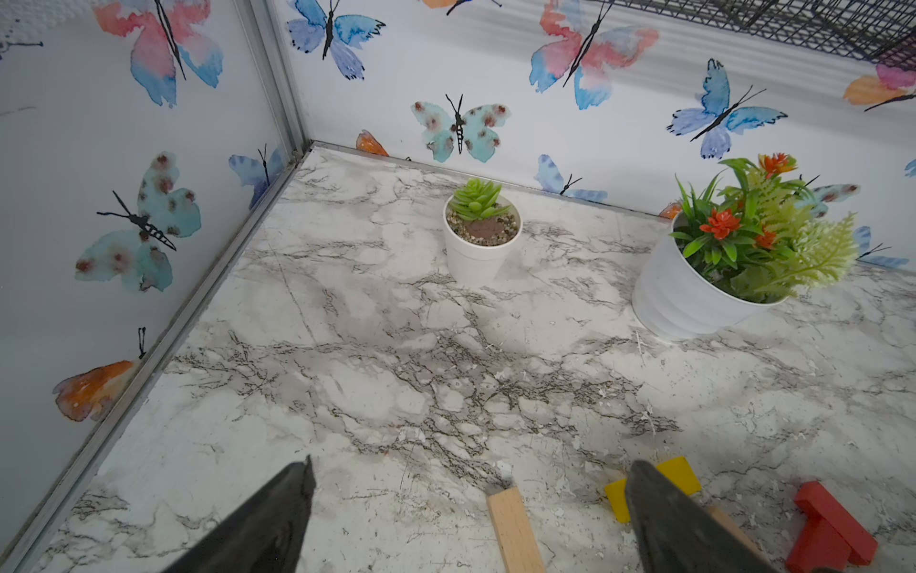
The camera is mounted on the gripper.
the red blocks at pixel (827, 530) L-R distance from jaws: 356 mm to the right
jaw tips to the red blocks at pixel (827, 530) forward along the approach axis: 117 mm
